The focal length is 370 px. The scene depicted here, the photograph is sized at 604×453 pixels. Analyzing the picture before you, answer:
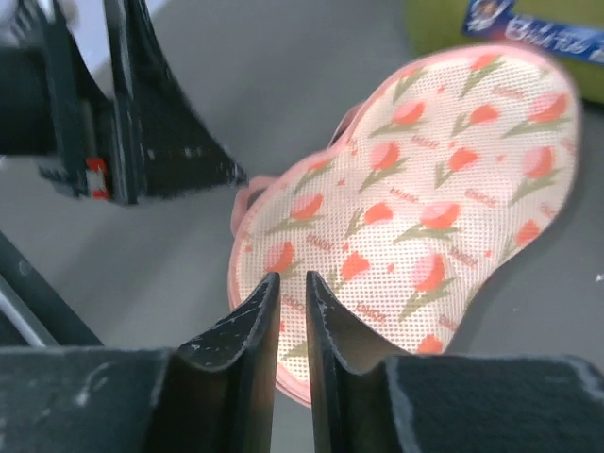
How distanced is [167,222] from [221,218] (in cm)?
5.7

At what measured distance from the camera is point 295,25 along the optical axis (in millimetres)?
431

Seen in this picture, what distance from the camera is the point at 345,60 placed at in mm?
399

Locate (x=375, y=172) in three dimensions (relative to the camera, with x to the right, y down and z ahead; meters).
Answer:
(0.058, -0.046, 0.296)

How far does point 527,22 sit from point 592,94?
0.091m

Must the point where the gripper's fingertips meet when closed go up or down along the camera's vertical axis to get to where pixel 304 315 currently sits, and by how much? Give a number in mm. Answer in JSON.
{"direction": "down", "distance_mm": 43}

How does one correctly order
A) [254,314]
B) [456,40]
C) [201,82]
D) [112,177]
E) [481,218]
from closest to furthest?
[254,314]
[112,177]
[481,218]
[456,40]
[201,82]

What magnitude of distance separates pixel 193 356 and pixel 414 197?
0.239 m

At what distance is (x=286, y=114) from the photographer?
1.276 feet

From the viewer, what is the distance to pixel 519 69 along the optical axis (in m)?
0.286

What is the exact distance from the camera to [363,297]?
0.882ft

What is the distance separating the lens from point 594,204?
0.301 meters

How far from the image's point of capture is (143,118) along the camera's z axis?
0.583 ft

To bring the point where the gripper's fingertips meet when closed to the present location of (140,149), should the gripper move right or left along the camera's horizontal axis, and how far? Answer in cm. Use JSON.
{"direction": "left", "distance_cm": 7.1}

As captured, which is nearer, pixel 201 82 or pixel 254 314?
pixel 254 314

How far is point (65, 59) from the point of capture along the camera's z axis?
167 mm

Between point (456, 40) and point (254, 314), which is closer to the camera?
point (254, 314)

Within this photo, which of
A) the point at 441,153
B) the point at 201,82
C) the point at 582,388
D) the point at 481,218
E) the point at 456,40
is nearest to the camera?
the point at 582,388

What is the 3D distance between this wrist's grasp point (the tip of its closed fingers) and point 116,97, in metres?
0.111

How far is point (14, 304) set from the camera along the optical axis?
370mm

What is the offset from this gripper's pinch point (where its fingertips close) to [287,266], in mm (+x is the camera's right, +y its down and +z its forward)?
(-8, 9, 140)

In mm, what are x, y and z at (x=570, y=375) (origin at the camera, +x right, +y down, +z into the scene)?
(24, 13, 32)

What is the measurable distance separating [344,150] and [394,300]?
13.2cm

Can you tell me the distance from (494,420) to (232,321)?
0.234 ft

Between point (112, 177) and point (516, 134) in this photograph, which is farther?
point (516, 134)

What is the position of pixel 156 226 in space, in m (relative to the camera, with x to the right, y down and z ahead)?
(-0.147, -0.004, 0.373)

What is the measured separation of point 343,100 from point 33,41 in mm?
274
